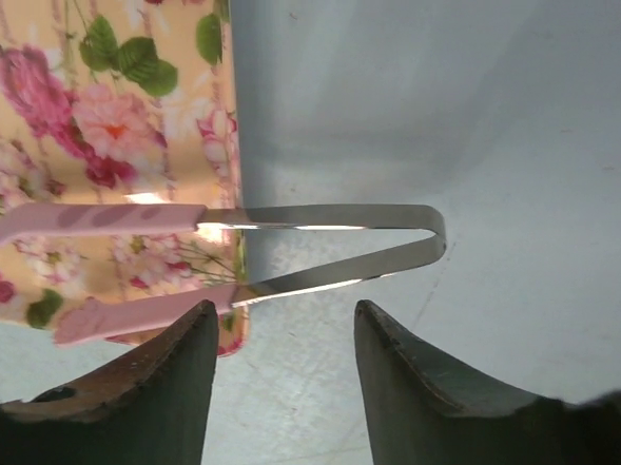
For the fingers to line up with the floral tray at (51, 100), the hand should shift 3.6 in to the left.
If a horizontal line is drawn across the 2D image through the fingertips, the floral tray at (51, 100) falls above it.
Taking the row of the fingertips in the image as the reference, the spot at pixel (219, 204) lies above it.
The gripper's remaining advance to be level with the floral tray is 3.0 in.
